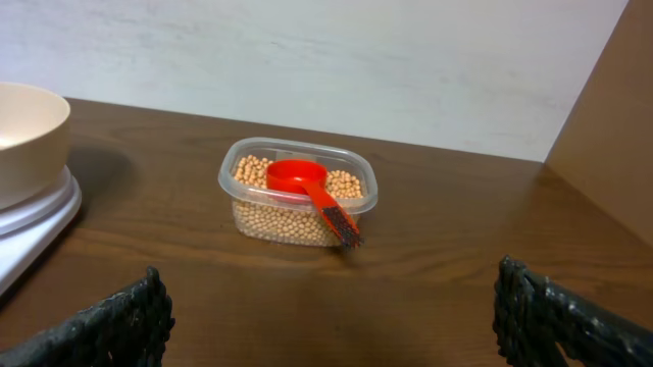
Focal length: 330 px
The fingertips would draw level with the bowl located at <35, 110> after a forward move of 25 centimeters.
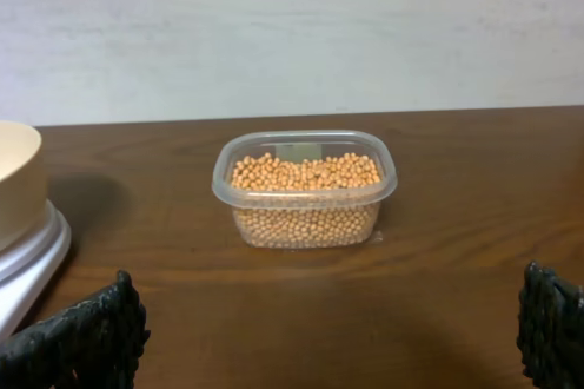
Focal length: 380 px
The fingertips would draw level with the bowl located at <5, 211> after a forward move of 16 centimeters.
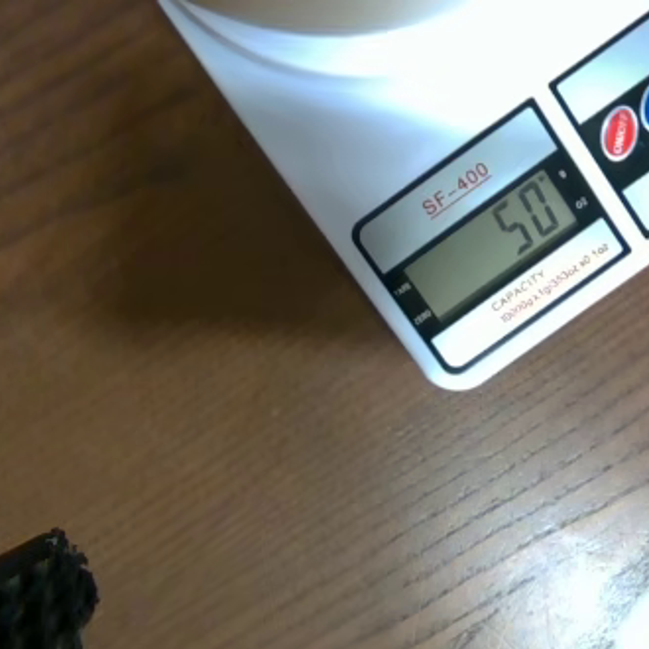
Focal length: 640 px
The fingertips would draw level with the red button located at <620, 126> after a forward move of 13 centimeters.
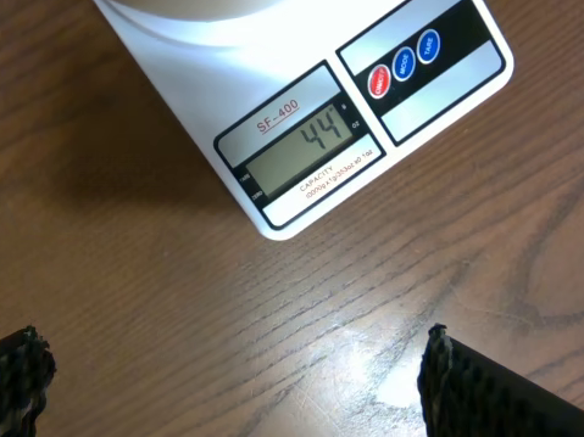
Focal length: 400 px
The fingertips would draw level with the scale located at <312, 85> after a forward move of 13 centimeters.
